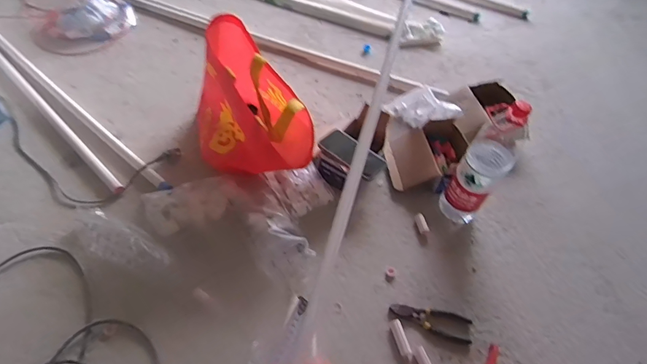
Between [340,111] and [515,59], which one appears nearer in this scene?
[340,111]

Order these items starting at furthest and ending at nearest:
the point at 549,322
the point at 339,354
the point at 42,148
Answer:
the point at 42,148, the point at 549,322, the point at 339,354

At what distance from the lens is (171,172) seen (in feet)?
3.161

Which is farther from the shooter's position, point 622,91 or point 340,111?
point 622,91

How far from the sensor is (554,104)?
1308mm

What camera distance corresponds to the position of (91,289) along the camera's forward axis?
29.47 inches

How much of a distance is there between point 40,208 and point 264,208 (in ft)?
1.692

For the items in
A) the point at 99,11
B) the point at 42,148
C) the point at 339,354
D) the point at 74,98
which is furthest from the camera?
the point at 99,11

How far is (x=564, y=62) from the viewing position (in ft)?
4.836

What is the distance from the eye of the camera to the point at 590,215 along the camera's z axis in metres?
1.042

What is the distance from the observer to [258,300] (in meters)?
0.781

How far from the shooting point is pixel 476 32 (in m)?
1.554

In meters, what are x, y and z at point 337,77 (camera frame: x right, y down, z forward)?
(0.042, -0.333, 1.279)

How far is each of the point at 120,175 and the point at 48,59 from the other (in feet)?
1.850

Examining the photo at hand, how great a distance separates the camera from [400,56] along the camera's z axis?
4.393 feet

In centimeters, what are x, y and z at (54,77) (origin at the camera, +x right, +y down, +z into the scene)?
(-80.1, -31.1, 113.6)

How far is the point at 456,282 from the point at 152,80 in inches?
39.96

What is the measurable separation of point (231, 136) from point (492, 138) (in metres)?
0.581

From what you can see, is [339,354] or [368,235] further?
[368,235]

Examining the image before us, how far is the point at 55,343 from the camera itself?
2.257ft

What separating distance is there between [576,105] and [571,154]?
0.745 feet

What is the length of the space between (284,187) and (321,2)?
914mm

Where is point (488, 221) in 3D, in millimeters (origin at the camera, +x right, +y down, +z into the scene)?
(396, 96, 978)
